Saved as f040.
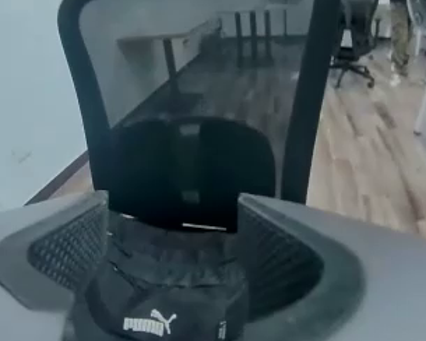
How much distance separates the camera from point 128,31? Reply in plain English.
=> The depth of point 128,31 is 28.9 centimeters.
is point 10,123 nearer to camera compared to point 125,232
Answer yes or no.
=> No.
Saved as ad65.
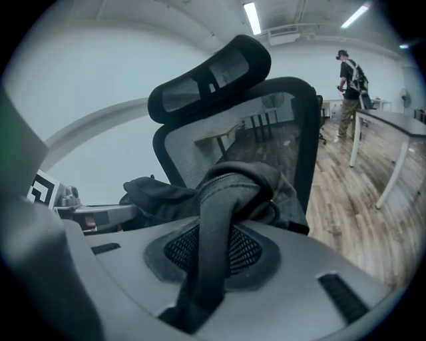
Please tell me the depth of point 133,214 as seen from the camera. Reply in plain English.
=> The z-distance from the camera to point 133,214 is 12.1 centimeters.
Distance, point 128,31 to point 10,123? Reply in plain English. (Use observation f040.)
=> The straight-line distance between point 128,31 and point 10,123 is 96.5 centimeters.
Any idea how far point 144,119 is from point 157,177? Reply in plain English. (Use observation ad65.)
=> The distance of point 144,119 from point 157,177 is about 68.7 centimeters.
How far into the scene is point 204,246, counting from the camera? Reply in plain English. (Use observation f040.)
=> The photo places point 204,246 at a depth of 47.0 centimeters.
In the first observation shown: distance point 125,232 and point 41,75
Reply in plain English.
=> The distance of point 125,232 from point 41,75 is about 100.8 centimeters.
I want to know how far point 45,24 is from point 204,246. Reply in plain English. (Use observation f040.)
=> The distance separating point 45,24 and point 204,246 is roughly 128.6 centimeters.
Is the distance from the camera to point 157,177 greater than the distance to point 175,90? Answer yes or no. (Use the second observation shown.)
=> Yes.
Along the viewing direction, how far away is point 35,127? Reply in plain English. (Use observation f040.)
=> The estimated depth of point 35,127 from the camera is 88.7 centimeters.
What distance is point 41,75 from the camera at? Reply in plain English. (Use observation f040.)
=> The distance from the camera to point 41,75 is 81.6 centimeters.
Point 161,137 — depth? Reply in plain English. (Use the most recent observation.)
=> Point 161,137 sits 33.6 centimeters from the camera.
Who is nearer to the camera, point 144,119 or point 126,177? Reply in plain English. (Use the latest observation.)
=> Of point 126,177 and point 144,119, the one nearer the lens is point 126,177.
